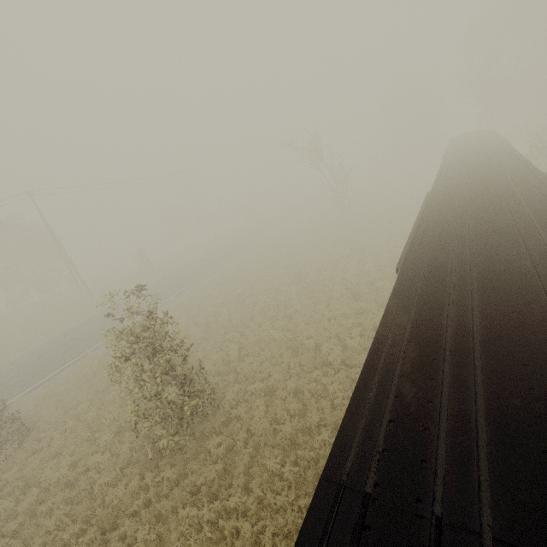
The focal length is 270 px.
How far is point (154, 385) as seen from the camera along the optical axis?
24.4 feet

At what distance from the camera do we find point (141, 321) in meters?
10.0

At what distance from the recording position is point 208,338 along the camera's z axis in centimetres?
1648

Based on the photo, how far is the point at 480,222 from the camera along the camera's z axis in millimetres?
6660

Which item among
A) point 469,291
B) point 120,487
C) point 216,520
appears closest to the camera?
point 469,291

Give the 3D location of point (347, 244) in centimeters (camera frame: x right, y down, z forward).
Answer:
(643, -249, 2380)

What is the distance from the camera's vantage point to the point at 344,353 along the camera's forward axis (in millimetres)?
11203

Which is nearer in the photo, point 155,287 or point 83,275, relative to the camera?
point 155,287

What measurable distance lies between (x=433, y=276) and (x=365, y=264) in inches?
545

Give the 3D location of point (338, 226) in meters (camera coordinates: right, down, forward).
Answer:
(7.04, -5.11, 29.44)

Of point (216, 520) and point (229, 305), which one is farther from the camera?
point (229, 305)

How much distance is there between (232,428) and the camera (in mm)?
9617

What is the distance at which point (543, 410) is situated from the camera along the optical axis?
2.49m

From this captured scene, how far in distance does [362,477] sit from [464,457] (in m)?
0.89

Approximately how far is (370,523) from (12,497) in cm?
1334

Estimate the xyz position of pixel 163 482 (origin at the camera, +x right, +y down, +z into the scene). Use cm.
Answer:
(-348, 661, 866)

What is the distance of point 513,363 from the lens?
118 inches

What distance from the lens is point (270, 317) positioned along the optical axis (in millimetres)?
16719

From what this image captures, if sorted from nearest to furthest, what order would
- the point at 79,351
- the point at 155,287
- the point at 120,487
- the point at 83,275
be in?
the point at 120,487 → the point at 79,351 → the point at 155,287 → the point at 83,275

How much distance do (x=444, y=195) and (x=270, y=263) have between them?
1588cm

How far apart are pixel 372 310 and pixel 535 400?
11.2 metres

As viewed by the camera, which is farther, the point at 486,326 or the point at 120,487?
the point at 120,487
